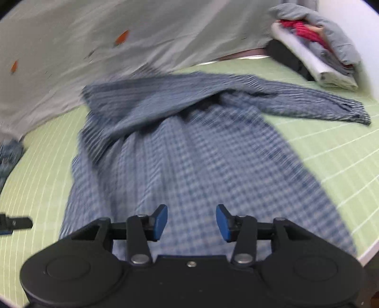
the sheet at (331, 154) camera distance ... 9.4 in
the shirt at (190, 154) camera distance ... 10.7 in
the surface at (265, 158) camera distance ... 10.0 in
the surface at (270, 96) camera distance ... 14.1 in
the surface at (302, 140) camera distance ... 10.7 in
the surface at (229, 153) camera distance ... 10.7 in
